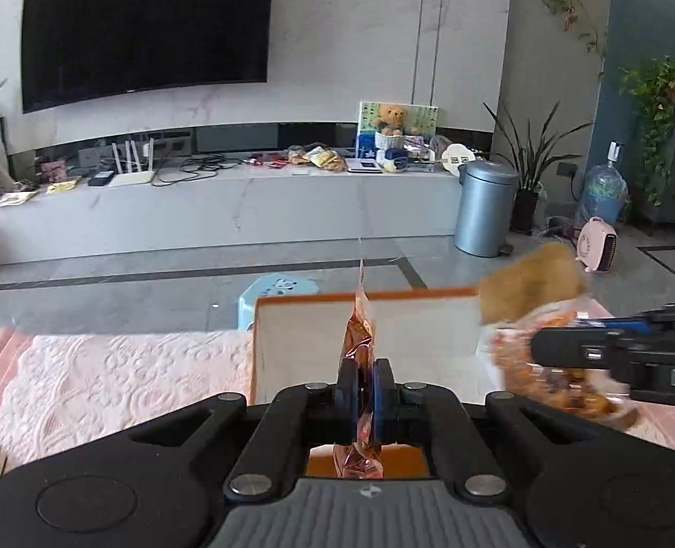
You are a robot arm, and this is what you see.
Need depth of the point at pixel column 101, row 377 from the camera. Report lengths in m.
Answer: 0.45 m
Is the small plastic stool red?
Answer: No, it's light blue.
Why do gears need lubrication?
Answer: Lubrication reduces friction and wear between the gear teeth.
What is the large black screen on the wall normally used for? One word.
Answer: Watching
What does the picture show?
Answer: A black gripper holds a shiny wrapped packet near an orange-rimmed box in a living room with a TV, a long cluttered bench and plants.
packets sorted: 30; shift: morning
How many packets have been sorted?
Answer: 30 packets have been sorted.
